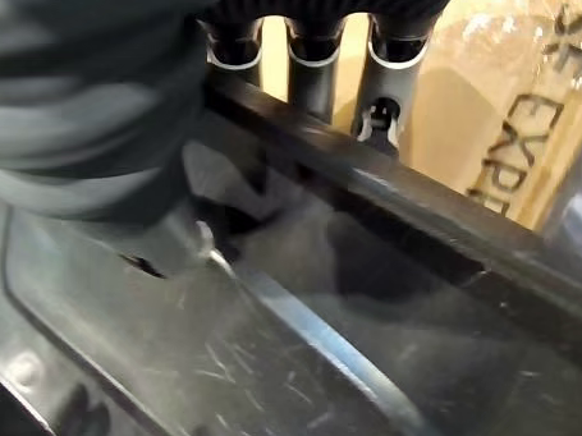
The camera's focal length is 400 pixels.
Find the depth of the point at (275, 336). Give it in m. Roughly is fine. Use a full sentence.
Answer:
Along the camera's viewing axis, the point at (275, 336) is 0.13 meters out.
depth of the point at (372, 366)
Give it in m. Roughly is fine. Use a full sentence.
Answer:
In this image, the depth of the point at (372, 366) is roughly 0.12 meters.
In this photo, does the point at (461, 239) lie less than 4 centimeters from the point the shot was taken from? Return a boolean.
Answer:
false
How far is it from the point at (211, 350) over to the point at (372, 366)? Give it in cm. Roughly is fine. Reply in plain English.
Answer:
Straight-line distance, the point at (211, 350) to the point at (372, 366): 6 centimeters.
